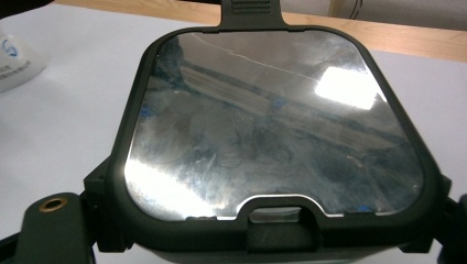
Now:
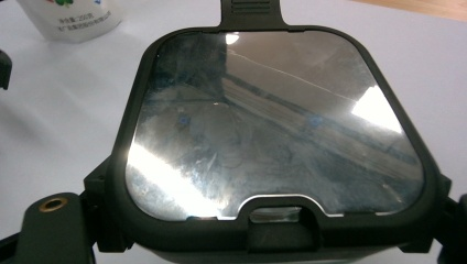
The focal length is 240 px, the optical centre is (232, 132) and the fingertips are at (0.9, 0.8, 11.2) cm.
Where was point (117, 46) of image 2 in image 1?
[39, 93]
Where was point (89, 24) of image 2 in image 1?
[9, 75]
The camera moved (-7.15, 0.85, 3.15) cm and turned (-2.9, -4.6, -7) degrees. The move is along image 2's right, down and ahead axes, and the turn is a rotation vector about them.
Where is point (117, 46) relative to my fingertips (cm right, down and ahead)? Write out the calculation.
Same point in image 1: (39, 93)
Lens distortion: small
Corrected for the turn = (39, 93) rotated by (2.9, 4.6, 7) degrees = (73, 62)
Parallax in x = 73 − 117 = -44 px
Pixels from centre = 73 − 232 = -159 px
Depth = (focal length × move right − pixels from centre × move ahead) ÷ parallax = (240 × (-7.15) − (-159) × 3.15) ÷ (-44) = (-1716 − (-500.85)) ÷ (-44) = -1215.15 ÷ (-44) = 27.6 cm
Right of the camera = (x − centre x) × depth ÷ focal length = (117 − 232) × 27.6 ÷ 240 = -13.2 cm
Down from the camera = (y − centre y) × depth ÷ focal length = (46 − 132) × 27.6 ÷ 240 = -9.9 cm
Offset = (right, down, depth) − fingertips = (-13.2, -9.9, 27.6) − (0.9, 0.8, 11.2) = (-14.1, -10.7, 16.4) cm
Between the fingers? no
